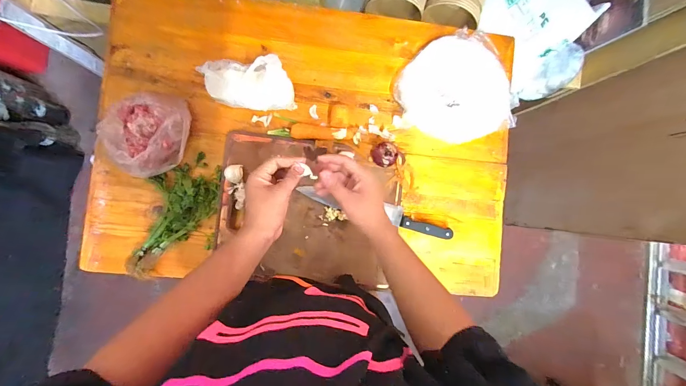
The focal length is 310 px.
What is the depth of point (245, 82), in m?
0.544
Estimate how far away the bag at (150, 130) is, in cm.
57.9
